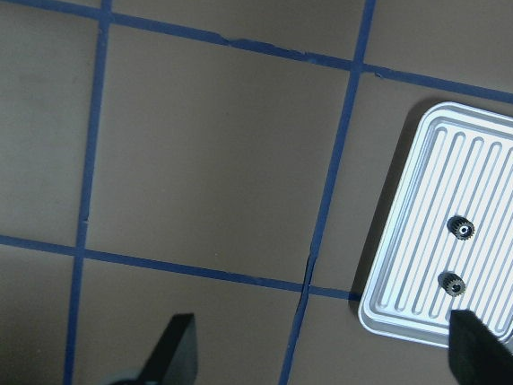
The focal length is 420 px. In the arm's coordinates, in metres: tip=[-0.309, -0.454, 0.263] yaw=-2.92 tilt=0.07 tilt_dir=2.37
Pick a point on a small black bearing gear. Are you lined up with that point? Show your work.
Small black bearing gear: pixel (461, 227)
Going straight down, the gripper lands at: (290, 182)
Gap right in the picture ≈ 0.177 m
Gap up in the picture ≈ -0.051 m
Picture right, in the arm's axes = (cos(yaw), sin(yaw)) = (cos(-2.92), sin(-2.92)) = (-0.976, -0.220)
Picture up, in the arm's axes = (-sin(yaw), cos(yaw)) = (0.220, -0.976)
Move = gap right × picture right + gap up × picture up = 0.177 × (-0.976, -0.220) + (-0.051) × (0.220, -0.976) = (-0.184, 0.011) m
Target = tip + move = (-0.309, -0.454) + (-0.184, 0.011) = (-0.493, -0.443) m
Distance to move = √((-0.184)² + 0.011²) = 0.184 m
Lined up (within 0.02 m)? 0.184 ≥ 0.02, so no
